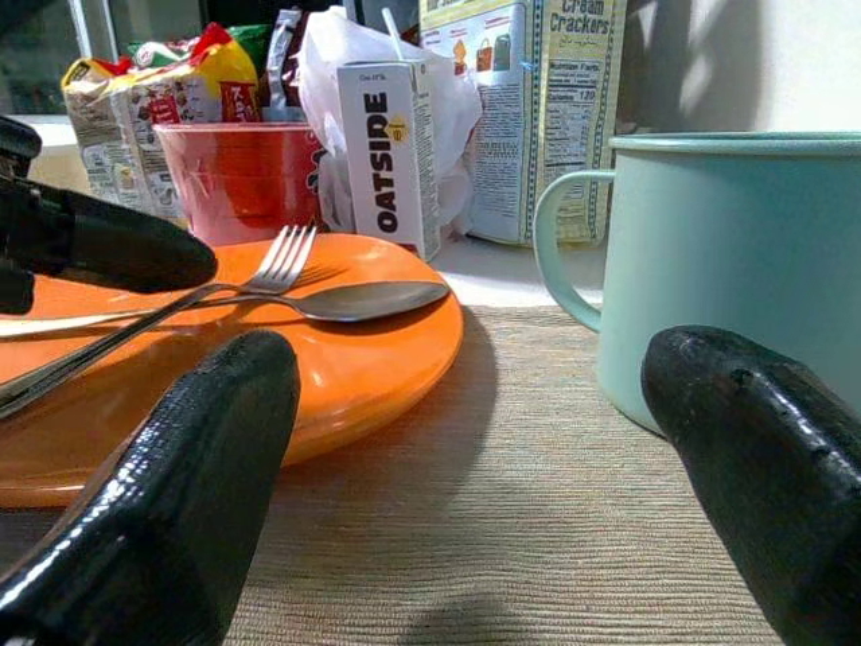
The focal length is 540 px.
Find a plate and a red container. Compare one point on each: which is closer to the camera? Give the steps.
Plate: at (366, 370), depth ≈ 17.4 cm
Red container: at (244, 175), depth ≈ 33.6 cm
Compare the depths: 17.4 < 33.6
Closer: plate
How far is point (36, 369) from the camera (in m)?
0.175
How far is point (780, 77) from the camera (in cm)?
26.3
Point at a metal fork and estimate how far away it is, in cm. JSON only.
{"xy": [285, 259], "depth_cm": 28.2}
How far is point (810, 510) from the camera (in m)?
0.061
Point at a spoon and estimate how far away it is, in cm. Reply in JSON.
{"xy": [363, 302], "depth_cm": 22.2}
